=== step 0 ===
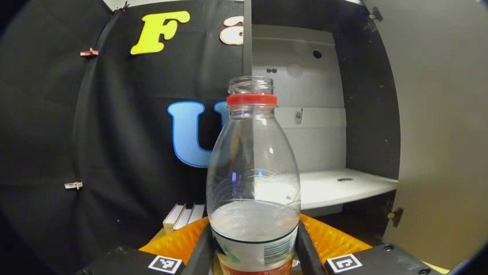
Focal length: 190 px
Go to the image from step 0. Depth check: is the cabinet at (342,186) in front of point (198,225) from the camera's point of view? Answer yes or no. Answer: no
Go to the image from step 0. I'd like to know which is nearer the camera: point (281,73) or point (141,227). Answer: point (281,73)
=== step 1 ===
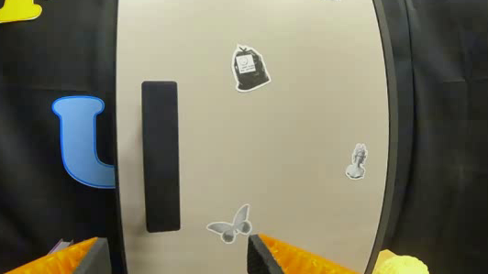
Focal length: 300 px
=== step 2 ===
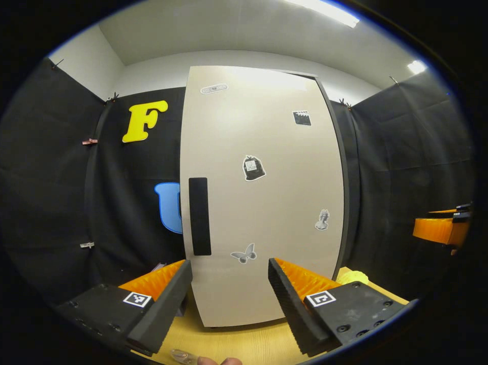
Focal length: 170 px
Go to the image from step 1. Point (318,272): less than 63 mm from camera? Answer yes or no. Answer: no
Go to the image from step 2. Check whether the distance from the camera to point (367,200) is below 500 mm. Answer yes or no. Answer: no
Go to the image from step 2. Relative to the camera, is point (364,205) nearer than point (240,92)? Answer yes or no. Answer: no
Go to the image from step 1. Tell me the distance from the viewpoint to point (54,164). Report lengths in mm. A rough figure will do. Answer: approximately 707 mm
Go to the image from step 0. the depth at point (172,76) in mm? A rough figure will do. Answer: approximately 725 mm
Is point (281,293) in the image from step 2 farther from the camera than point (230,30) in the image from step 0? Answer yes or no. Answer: no
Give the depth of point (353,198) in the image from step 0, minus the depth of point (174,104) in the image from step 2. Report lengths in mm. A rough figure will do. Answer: -493 mm
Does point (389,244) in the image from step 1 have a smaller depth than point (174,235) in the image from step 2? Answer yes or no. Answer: no
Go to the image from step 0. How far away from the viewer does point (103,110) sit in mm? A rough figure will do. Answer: approximately 674 mm
